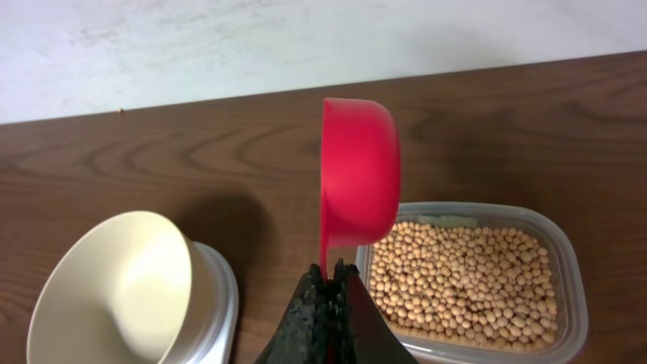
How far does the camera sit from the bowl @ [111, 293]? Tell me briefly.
Measured from the camera, the bowl @ [111, 293] is 35.4 cm away.
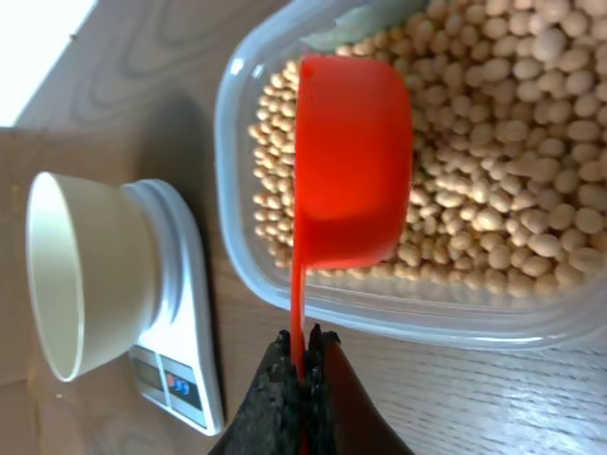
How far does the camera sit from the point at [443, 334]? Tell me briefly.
Measured from the camera, the point at [443, 334] is 12.4 cm away.
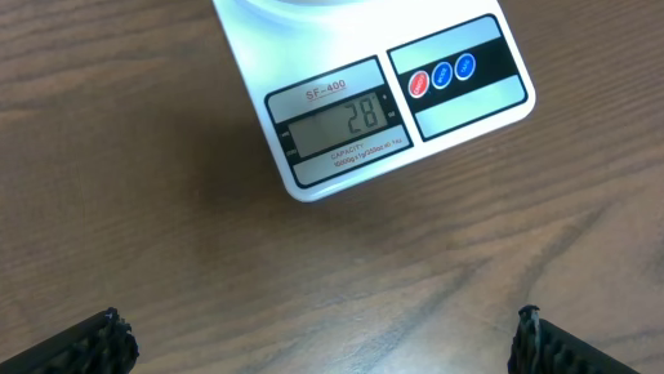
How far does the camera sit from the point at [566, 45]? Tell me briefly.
Measured from the camera, the point at [566, 45] is 26.4 cm away.
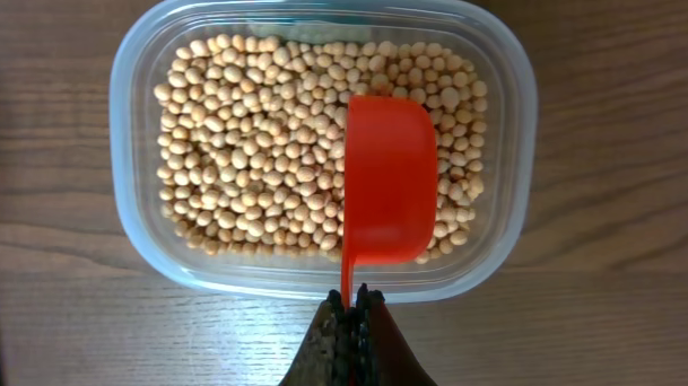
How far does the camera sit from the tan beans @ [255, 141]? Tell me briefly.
Measured from the camera, the tan beans @ [255, 141] is 15.4 cm away.
